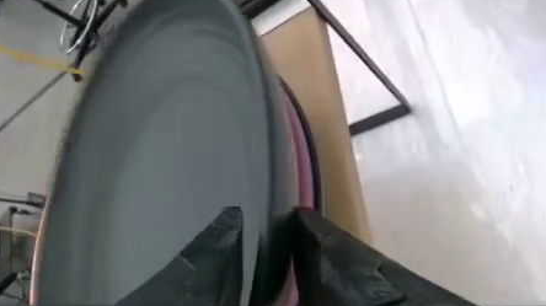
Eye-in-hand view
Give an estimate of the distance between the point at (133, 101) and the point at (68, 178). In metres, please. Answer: 0.066 m
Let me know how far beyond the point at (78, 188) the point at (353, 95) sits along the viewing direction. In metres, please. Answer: 0.121 m
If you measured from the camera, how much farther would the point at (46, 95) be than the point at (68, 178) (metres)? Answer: 2.355 m
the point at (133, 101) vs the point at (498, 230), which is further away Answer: the point at (498, 230)
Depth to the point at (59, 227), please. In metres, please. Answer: 0.220 m
